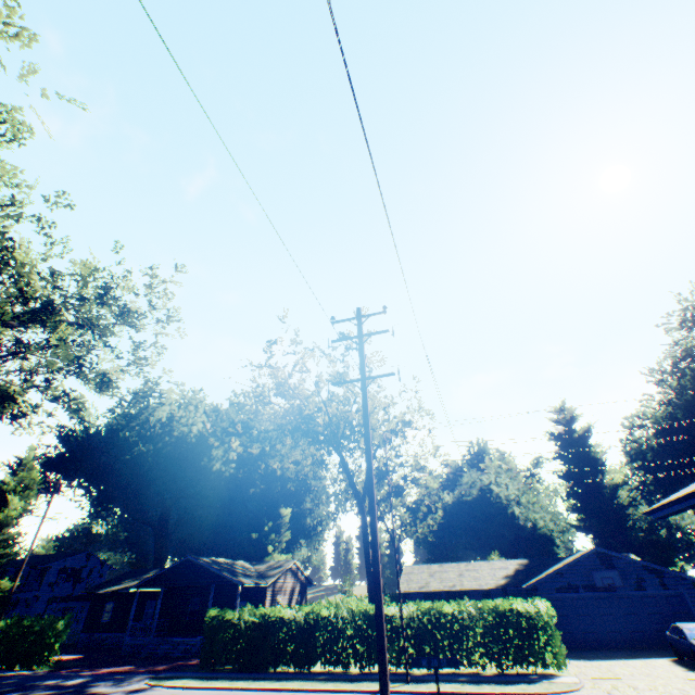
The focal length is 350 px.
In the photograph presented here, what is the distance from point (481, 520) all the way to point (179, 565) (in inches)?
1713

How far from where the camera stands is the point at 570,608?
24.6 metres

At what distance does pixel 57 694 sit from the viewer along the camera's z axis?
16656 millimetres

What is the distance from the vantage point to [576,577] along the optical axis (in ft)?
83.3

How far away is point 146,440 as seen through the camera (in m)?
53.9

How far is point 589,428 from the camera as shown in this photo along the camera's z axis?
148 ft

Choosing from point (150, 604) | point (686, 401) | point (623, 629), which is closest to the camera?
point (623, 629)

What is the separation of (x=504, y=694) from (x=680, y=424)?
39299mm

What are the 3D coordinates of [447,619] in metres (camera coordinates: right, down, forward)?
(5.34, 14.46, 18.47)

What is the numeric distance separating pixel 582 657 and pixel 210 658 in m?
21.8

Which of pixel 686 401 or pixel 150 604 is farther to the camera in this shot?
pixel 150 604

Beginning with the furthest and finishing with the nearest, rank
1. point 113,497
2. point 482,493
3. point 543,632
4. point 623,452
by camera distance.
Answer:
1. point 482,493
2. point 113,497
3. point 623,452
4. point 543,632

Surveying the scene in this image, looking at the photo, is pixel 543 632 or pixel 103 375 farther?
pixel 543 632

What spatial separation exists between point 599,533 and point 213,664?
137ft

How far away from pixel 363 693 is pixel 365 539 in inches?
718

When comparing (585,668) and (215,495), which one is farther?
(215,495)

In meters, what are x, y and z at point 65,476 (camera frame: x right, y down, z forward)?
(-43.26, 19.75, 53.34)

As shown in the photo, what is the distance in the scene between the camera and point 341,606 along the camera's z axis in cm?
2016

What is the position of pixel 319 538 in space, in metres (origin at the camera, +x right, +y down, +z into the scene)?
(-5.40, 37.16, 67.75)

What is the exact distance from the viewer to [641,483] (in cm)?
4684

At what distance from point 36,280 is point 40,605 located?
5669 centimetres

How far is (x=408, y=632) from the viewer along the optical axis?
19.7 metres

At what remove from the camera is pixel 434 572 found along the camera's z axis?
34062mm
